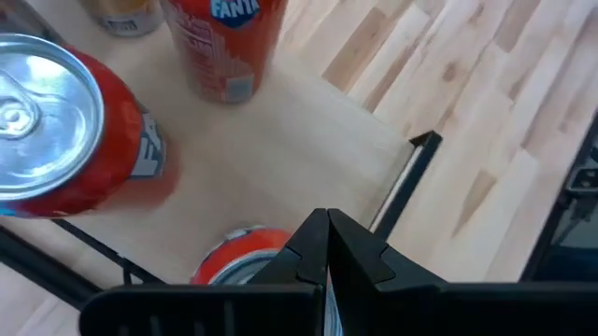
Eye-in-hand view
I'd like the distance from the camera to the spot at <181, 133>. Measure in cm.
about 22.2 centimetres

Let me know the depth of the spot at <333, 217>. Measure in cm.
about 9.6 centimetres

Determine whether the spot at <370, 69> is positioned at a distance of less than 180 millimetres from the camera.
no

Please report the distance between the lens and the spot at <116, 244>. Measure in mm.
about 205 millimetres

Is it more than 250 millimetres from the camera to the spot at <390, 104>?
yes

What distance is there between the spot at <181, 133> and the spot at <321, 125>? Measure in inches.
about 4.2 inches

